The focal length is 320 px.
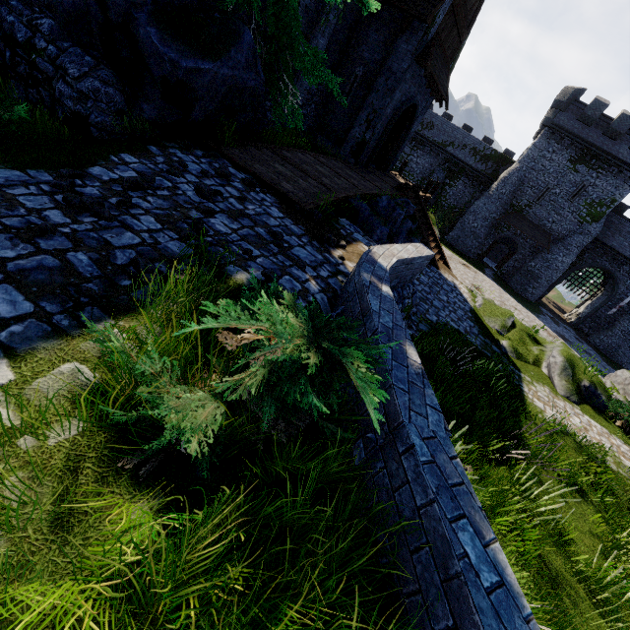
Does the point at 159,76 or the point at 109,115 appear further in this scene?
the point at 109,115

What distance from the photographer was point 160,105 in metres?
6.04

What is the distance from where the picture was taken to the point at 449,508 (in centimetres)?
205

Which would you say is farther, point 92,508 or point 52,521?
point 92,508

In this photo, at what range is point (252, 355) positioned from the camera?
5.02 feet

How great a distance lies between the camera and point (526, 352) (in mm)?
12914

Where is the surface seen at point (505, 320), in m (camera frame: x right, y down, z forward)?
(8.65, 0.25, 14.30)

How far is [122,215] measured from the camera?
389 cm

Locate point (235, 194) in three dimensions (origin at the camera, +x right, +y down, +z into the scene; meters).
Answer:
(-1.49, -2.27, 5.93)

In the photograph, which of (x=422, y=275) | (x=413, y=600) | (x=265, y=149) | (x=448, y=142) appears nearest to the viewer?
(x=413, y=600)

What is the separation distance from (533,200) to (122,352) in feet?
136

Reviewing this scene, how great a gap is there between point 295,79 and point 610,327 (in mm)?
41569

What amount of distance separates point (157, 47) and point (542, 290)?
1630 inches

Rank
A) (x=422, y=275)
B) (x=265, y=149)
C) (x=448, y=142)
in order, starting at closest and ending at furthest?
(x=265, y=149), (x=422, y=275), (x=448, y=142)

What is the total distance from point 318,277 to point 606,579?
6.93 meters

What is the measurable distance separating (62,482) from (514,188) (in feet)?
136

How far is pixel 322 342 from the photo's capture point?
6.66 feet

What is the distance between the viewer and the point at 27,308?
238 centimetres

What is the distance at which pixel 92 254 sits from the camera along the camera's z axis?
310 cm

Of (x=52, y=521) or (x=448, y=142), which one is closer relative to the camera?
(x=52, y=521)

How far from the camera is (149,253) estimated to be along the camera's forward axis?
11.5 feet

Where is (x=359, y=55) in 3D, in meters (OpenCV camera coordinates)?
(2.05, -11.84, 14.38)

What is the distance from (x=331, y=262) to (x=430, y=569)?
4566 millimetres
